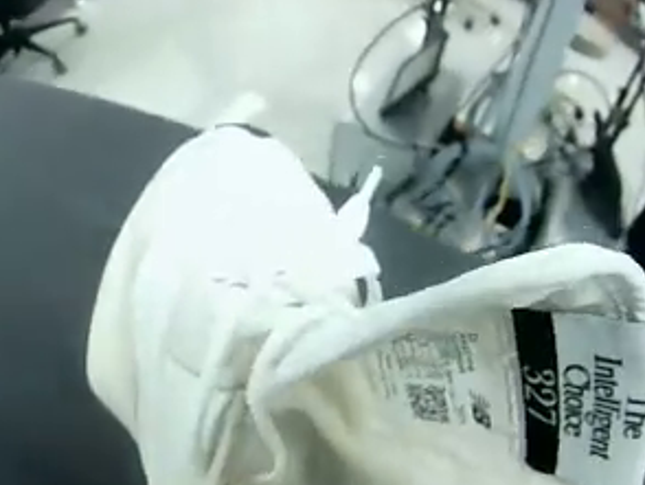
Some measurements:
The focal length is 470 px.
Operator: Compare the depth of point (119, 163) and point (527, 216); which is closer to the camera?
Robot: Point (119, 163).
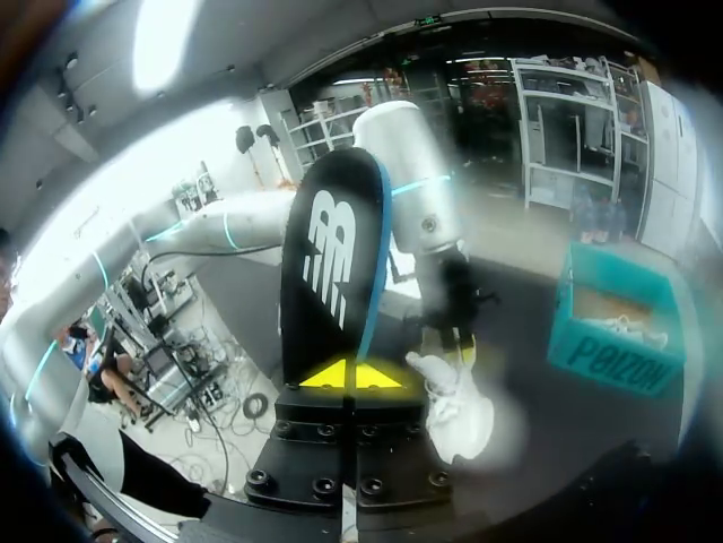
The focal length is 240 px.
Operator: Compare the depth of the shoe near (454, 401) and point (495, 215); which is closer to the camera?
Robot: The shoe near (454, 401).
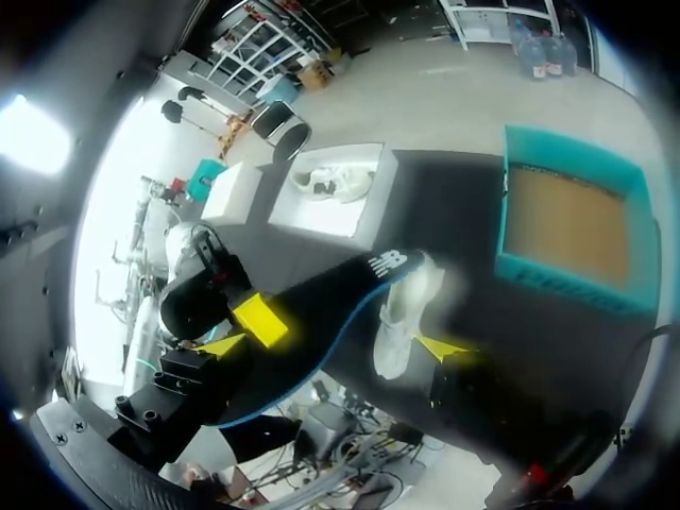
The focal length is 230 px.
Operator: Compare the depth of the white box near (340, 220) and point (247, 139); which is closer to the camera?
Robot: The white box near (340, 220).
